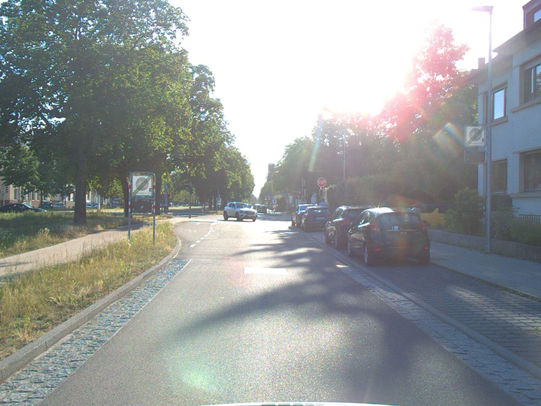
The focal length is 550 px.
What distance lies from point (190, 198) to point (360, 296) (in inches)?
1763

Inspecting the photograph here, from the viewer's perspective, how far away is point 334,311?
8173mm

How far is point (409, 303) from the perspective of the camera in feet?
30.1

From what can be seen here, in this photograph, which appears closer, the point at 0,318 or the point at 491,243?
the point at 0,318

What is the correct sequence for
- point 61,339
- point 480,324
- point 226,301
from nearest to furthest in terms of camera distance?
point 61,339 → point 480,324 → point 226,301

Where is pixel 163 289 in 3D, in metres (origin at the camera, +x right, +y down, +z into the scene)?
(-1.96, 1.52, 10.06)

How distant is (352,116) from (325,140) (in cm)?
394

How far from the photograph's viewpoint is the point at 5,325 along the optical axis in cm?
667

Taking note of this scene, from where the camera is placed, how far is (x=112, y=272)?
34.8ft

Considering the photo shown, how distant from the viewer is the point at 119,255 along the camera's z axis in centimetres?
1384

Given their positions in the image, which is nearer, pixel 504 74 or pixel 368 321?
pixel 368 321

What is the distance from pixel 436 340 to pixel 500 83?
19123mm

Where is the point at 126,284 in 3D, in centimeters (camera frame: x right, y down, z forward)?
(-257, 139, 981)

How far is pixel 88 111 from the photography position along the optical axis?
68.5ft

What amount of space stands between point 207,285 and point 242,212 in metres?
39.3

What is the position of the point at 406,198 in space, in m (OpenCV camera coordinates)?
(8.06, -0.26, 32.18)

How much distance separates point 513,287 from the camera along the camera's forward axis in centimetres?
1007

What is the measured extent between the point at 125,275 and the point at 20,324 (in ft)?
12.6

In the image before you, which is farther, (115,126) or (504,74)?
(115,126)

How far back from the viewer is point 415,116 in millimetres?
33989

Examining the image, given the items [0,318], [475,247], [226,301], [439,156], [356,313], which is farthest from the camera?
[439,156]

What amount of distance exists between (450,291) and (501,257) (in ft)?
19.6

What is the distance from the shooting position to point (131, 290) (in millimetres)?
9518
